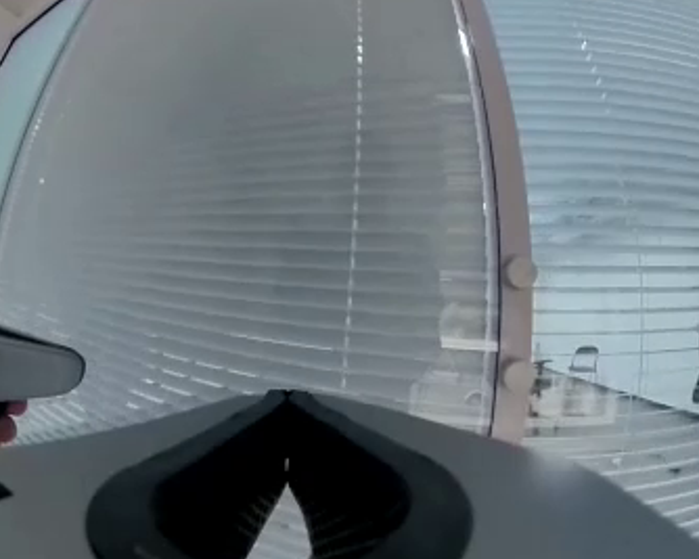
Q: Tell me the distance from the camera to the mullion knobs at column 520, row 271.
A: 12.2 inches.
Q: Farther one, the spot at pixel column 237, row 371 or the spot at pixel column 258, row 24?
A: The spot at pixel column 258, row 24.
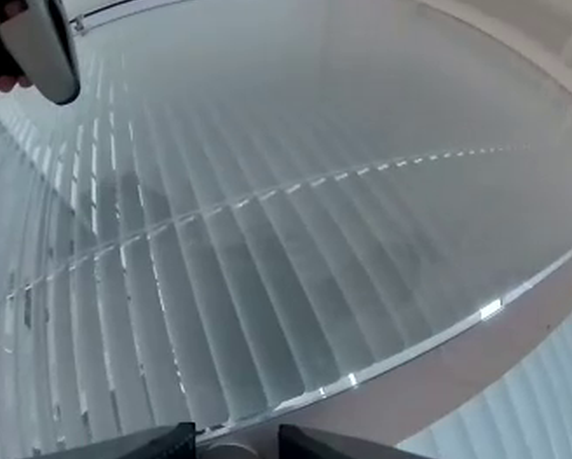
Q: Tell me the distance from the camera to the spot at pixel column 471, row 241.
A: 7.6 inches.
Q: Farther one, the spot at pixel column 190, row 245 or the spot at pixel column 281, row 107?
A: The spot at pixel column 281, row 107.
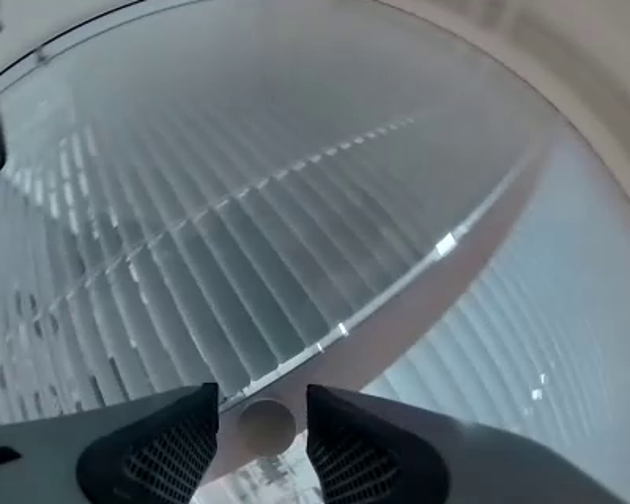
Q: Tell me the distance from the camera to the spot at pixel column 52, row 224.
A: 5.9 inches.
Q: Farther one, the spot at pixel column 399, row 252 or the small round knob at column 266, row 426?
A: The spot at pixel column 399, row 252.
